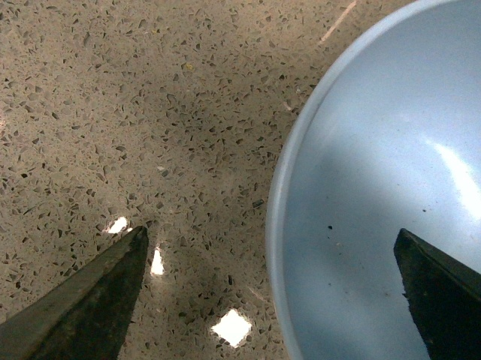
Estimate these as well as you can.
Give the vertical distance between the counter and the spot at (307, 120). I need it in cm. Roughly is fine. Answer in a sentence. It's 5 centimetres up.
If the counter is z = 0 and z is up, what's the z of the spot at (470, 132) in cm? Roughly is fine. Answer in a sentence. Its height is 2 centimetres.
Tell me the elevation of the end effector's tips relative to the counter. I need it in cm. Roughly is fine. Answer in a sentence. The tips are 2 centimetres up.
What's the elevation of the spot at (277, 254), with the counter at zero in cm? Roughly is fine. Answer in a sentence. Its height is 5 centimetres.
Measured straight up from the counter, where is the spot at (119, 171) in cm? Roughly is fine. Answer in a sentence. Its height is 0 centimetres.
